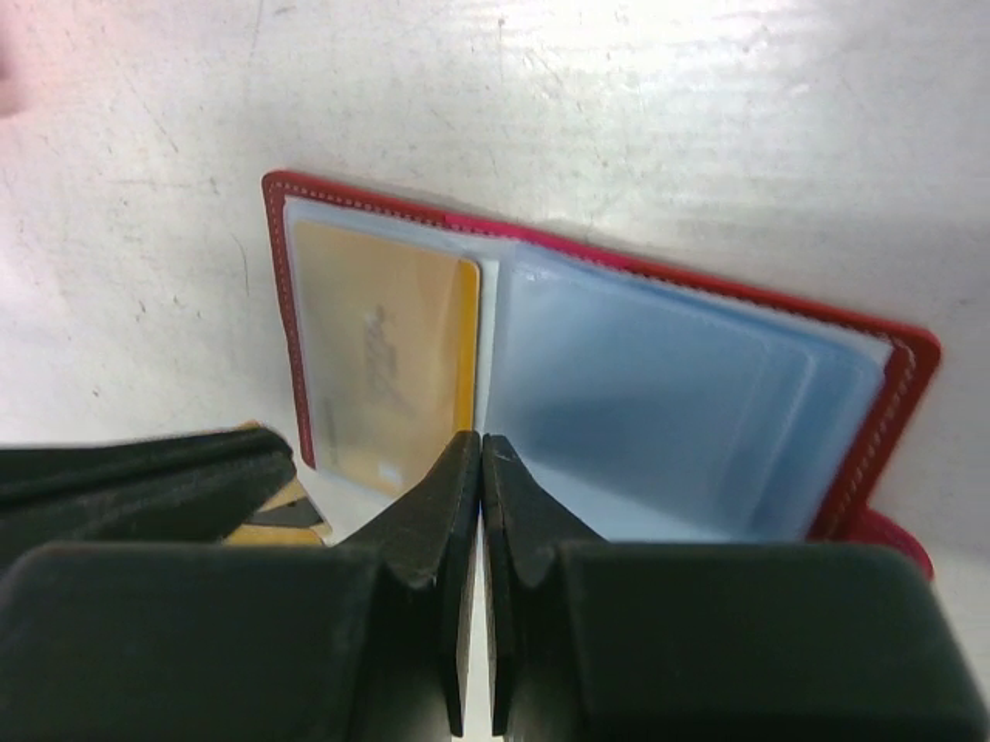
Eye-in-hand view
Going sideways from the left border of the picture to the wallet, would the path cross the gold card at (387, 309)'s horizontal position? -> Yes
To slide the wallet away from the gold card at (387, 309), which way should I push it, left or right, from the camera's view? -> Right
